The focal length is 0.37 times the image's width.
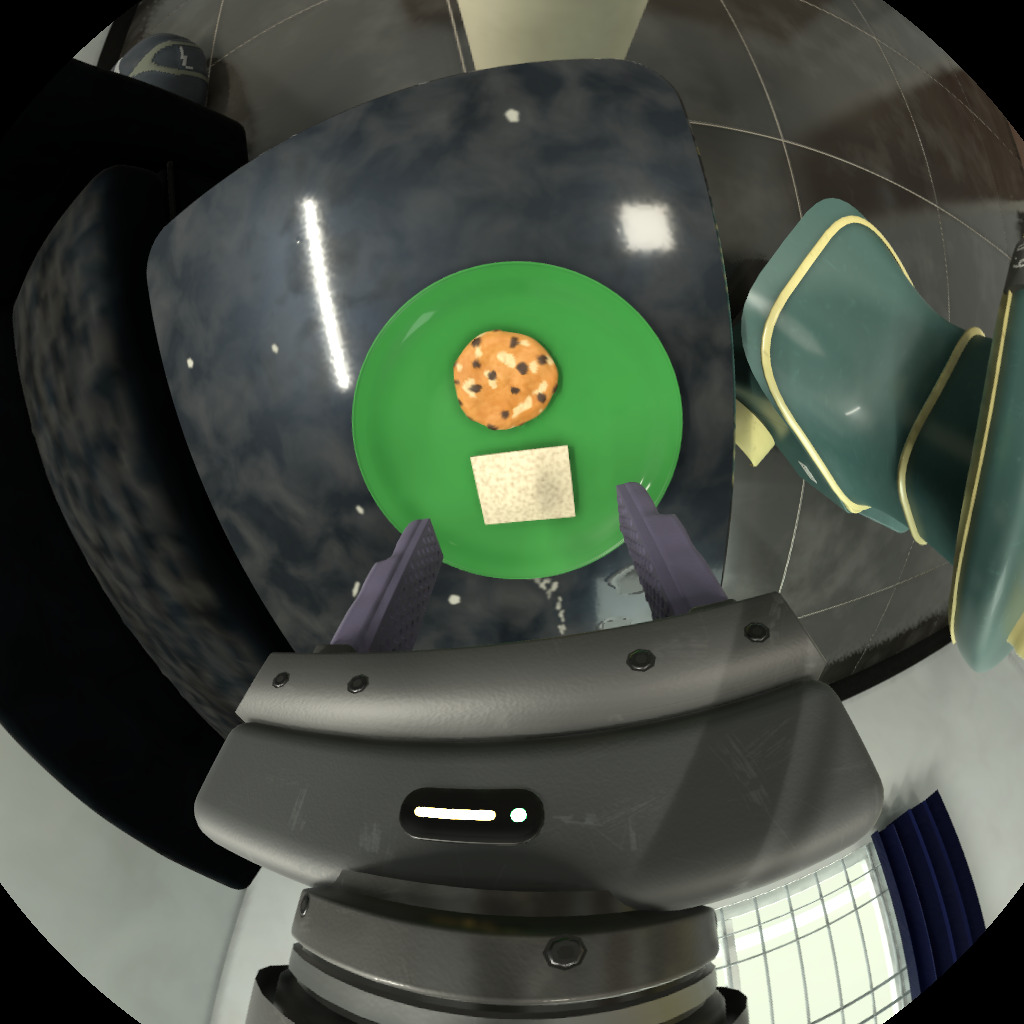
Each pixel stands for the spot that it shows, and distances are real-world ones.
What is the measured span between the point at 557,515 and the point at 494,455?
56 mm

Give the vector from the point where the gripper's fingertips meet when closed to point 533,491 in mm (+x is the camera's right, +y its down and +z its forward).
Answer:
(8, -17, 83)

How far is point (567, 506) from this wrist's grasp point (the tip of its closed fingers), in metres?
0.094

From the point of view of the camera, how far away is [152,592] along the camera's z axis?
38.1cm

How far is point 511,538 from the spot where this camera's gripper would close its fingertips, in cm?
10.6

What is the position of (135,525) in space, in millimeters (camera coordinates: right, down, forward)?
(-510, 18, 336)

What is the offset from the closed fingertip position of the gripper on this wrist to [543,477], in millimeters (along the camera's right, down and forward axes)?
(14, -25, 78)

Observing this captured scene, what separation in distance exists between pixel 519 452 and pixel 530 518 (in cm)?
4.6

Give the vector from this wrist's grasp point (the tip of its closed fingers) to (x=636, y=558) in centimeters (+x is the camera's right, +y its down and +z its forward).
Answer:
(3.5, 1.1, -3.5)

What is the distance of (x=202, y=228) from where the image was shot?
160 mm

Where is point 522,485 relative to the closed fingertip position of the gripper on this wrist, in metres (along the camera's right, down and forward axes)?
(0.001, -0.021, 0.082)

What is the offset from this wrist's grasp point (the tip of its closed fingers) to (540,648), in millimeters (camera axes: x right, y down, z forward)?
(0, 19, -90)

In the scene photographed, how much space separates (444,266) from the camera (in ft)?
0.615

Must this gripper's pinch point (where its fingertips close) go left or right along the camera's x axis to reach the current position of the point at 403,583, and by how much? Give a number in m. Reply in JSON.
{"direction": "left", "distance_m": 0.040}

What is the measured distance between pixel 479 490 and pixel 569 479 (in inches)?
2.27

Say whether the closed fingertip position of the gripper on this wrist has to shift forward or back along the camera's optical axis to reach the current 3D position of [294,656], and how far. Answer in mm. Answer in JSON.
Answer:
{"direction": "back", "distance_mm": 81}

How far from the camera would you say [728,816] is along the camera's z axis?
2.9 cm

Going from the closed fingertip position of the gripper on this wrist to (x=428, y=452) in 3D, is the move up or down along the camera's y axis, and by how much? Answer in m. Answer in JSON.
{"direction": "up", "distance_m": 0.042}

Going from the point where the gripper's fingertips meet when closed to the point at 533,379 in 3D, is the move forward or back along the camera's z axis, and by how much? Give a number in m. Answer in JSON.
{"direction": "forward", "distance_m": 0.052}

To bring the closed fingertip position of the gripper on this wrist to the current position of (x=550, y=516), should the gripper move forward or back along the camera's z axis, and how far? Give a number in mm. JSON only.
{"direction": "forward", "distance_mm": 93}
